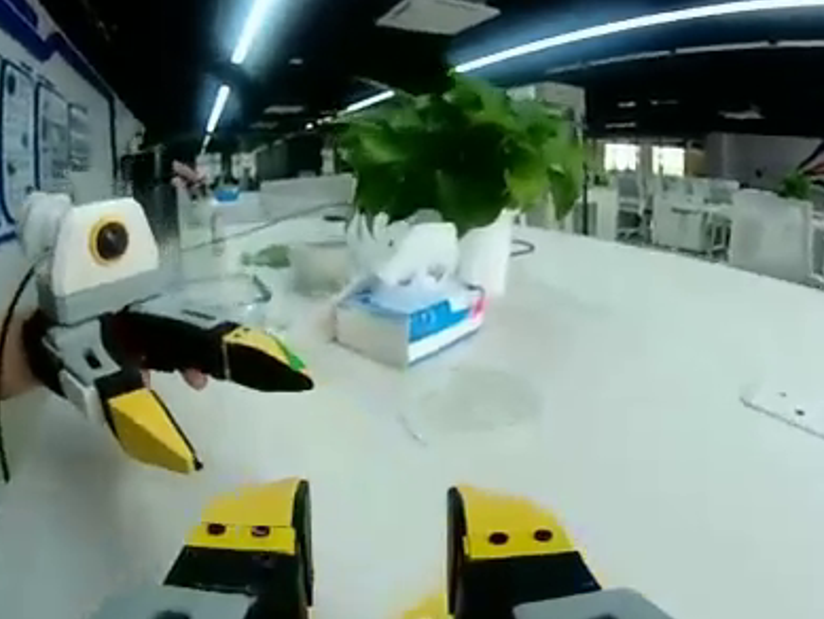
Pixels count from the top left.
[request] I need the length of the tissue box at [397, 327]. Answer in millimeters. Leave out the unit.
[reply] 157
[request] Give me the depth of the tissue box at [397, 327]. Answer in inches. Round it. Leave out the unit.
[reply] 16
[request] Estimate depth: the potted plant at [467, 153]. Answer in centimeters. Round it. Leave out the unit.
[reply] 53
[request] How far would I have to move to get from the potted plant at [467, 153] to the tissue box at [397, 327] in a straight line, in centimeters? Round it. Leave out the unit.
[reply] 24
